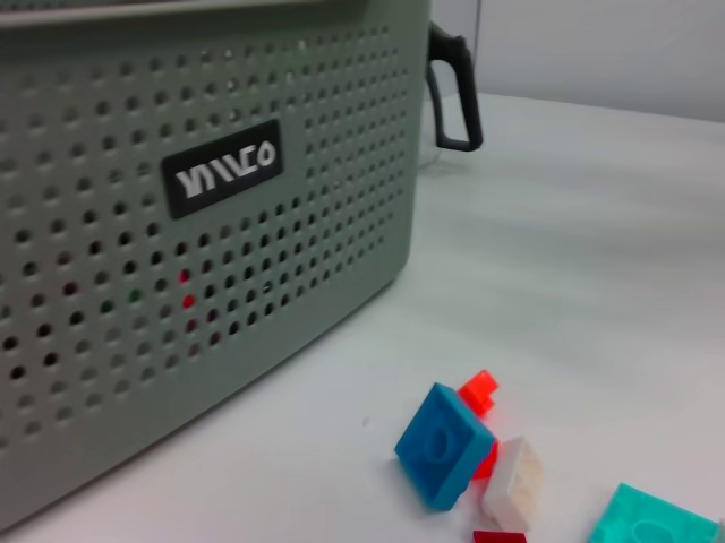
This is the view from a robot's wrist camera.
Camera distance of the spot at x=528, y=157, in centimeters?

I'd estimate 63.0 cm.

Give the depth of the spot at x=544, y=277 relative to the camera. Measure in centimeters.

40.6 cm, roughly.

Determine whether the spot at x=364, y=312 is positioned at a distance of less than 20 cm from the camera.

Nope.

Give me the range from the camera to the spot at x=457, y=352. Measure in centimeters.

33.2 cm or so.

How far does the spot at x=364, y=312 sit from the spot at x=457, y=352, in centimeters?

It's about 5.9 cm.

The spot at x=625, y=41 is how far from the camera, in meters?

Approximately 0.844 m.

